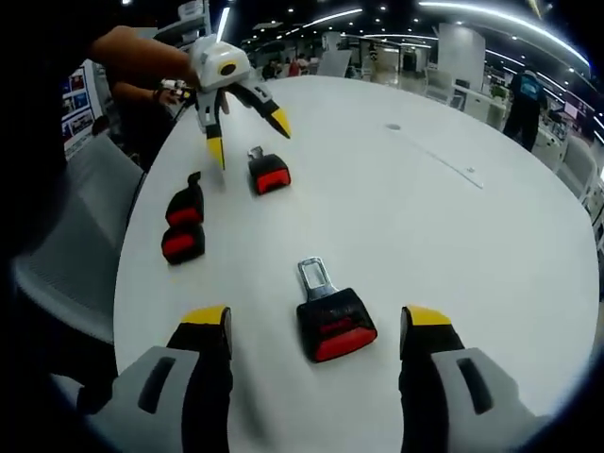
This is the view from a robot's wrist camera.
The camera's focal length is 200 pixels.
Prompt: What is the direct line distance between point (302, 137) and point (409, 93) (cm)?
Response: 85.8

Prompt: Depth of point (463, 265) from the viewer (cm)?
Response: 15.9

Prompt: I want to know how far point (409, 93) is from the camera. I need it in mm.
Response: 808

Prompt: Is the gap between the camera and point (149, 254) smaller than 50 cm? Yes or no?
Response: Yes.

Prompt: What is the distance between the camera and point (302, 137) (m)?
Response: 0.397

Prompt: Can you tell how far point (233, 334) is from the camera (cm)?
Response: 14.1

